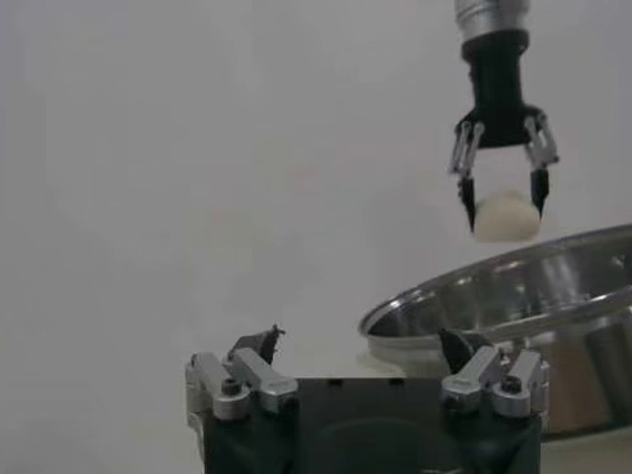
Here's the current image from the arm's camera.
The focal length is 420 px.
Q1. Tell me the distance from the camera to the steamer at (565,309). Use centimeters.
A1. 22.8 centimetres.

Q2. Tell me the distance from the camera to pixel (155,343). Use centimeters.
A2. 62.9 centimetres.

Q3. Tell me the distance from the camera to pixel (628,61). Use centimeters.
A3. 72.5 centimetres.

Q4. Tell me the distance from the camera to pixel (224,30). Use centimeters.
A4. 63.6 centimetres.

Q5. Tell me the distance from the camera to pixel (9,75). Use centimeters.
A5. 59.9 centimetres.

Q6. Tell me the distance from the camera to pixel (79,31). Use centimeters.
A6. 60.9 centimetres.

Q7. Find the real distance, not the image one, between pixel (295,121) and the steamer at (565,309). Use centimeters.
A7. 50.3 centimetres.

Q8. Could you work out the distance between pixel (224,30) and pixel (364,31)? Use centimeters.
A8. 21.5 centimetres.

